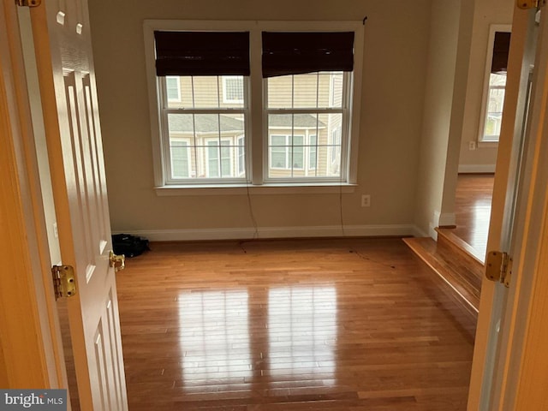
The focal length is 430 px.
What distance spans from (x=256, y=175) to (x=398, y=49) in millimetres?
1825

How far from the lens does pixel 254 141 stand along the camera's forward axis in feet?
14.0

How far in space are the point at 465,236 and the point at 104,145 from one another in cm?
341

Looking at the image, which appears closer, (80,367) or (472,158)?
(80,367)

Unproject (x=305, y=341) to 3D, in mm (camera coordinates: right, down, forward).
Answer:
(195, 845, 2703)

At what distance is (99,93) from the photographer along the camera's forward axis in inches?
160

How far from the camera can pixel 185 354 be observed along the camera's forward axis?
2566 millimetres

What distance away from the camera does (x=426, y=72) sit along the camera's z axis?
421 centimetres

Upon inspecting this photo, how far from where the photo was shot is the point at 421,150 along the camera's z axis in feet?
14.4

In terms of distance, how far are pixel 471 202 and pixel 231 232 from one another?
2694mm

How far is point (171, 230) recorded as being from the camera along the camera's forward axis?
449cm

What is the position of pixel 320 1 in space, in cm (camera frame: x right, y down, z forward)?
(43, -188, 399)

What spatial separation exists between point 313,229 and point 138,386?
2.67 metres

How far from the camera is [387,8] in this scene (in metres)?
4.04

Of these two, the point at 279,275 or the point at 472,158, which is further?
the point at 472,158

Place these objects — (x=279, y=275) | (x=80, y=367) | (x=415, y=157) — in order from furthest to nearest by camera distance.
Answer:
(x=415, y=157) > (x=279, y=275) > (x=80, y=367)

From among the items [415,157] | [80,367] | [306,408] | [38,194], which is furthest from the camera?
[415,157]

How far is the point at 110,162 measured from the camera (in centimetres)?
425

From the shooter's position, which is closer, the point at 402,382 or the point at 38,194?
the point at 38,194

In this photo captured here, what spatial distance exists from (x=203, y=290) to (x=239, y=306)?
40 cm

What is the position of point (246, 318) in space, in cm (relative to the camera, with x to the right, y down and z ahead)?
(-19, 77, 299)

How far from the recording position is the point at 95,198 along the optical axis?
1468mm

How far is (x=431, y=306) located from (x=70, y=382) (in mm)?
2361
